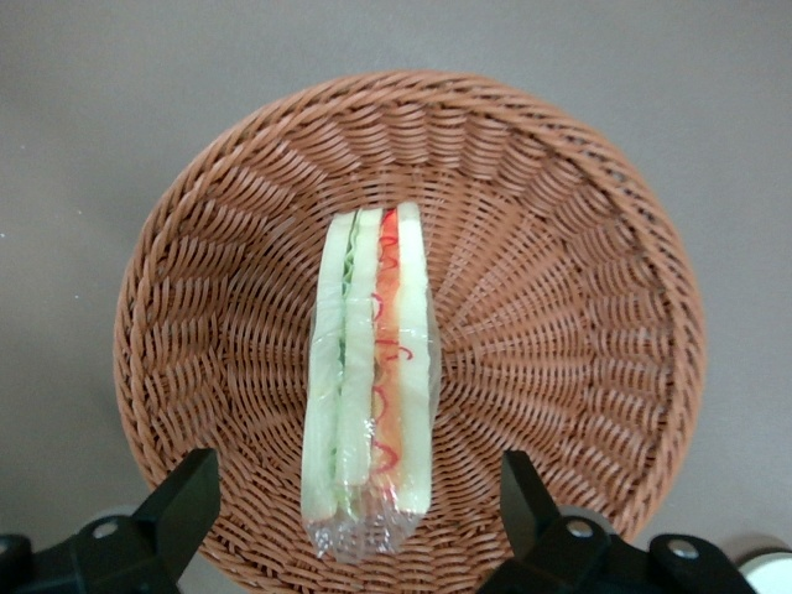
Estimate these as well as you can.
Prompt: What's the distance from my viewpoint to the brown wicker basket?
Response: 0.273m

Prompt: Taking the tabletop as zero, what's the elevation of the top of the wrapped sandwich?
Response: 0.132m

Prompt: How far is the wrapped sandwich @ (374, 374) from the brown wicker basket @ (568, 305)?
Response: 0.139m

